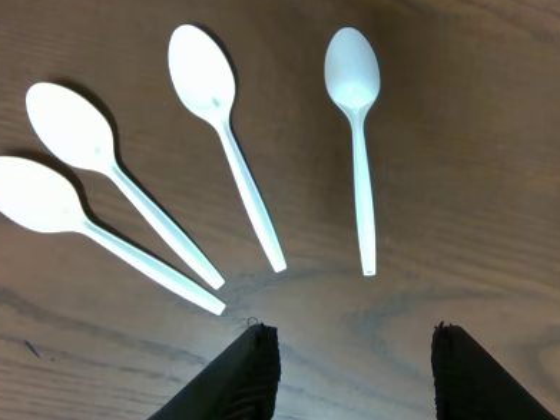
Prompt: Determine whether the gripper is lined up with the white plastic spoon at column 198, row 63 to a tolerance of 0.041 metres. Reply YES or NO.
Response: NO

